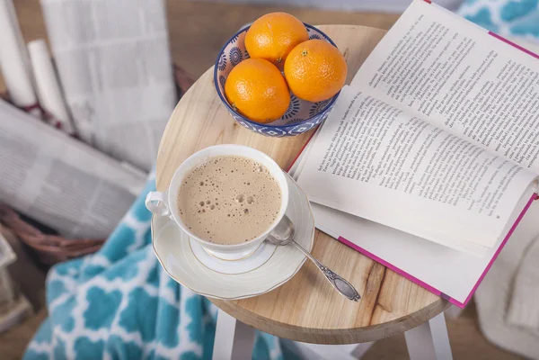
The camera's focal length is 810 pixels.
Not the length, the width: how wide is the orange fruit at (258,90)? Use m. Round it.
0.06 metres.
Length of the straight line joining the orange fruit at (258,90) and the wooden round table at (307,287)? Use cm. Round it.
18 centimetres.
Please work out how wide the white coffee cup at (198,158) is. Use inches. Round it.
4 inches.
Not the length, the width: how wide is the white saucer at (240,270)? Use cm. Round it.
13 centimetres.
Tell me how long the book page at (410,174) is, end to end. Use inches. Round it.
7 inches.
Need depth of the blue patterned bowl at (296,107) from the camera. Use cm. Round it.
79 centimetres.
